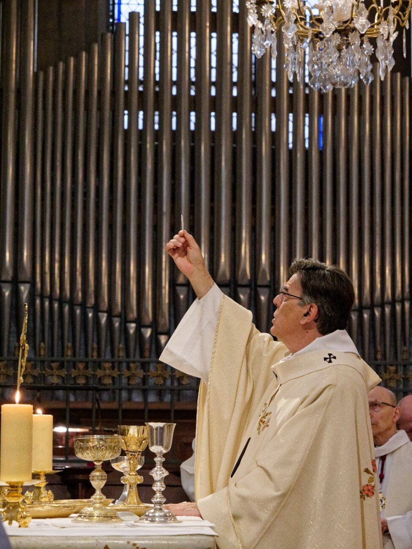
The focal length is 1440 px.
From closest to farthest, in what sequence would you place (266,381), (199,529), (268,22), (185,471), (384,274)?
1. (199,529)
2. (266,381)
3. (268,22)
4. (185,471)
5. (384,274)

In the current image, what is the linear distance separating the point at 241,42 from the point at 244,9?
30cm

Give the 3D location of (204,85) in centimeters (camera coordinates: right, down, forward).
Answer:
(-1, -141, 1079)

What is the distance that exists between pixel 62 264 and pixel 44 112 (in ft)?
3.99

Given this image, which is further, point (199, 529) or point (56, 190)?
point (56, 190)

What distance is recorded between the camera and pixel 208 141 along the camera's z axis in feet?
35.2

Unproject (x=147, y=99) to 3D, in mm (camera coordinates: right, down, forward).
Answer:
(-440, -1312, 10794)

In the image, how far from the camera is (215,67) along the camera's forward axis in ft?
35.9

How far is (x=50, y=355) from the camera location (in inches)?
405

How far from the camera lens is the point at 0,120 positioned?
35.4 ft

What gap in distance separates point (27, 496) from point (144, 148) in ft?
22.0

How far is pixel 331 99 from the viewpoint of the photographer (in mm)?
10956

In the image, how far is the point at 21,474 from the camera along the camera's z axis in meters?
3.13

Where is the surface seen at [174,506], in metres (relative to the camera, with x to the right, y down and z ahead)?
(-0.09, 0.65, 4.05)

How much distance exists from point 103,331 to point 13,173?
4.46 ft

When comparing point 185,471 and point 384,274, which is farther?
point 384,274

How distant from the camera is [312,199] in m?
10.7

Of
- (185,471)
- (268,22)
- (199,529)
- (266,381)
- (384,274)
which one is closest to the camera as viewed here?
(199,529)

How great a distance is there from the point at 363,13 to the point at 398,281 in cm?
402

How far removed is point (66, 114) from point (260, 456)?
6.87 m

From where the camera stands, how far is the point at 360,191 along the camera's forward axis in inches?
430

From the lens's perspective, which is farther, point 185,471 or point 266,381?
point 185,471

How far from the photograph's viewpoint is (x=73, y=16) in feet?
37.6
